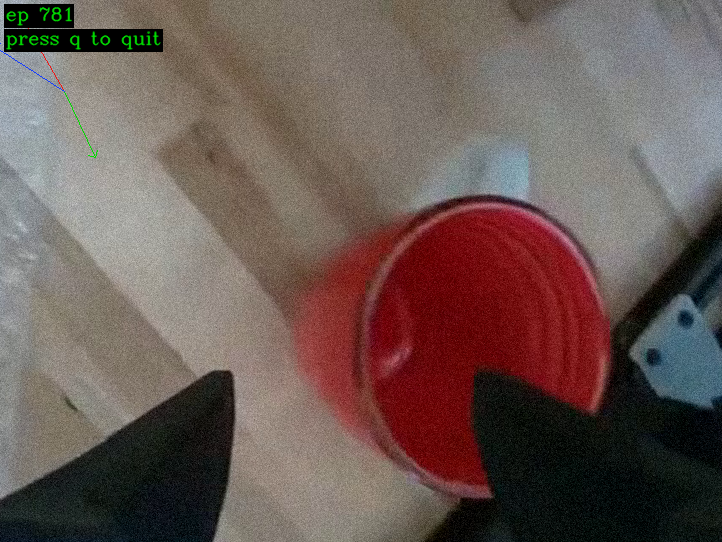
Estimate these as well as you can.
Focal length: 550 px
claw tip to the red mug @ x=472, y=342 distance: 12.3 centimeters
